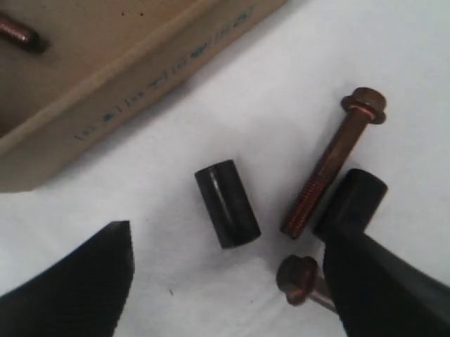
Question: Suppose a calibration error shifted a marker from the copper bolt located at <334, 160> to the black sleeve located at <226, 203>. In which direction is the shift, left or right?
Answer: left

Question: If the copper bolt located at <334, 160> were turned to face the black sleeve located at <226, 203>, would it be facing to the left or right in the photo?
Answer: left

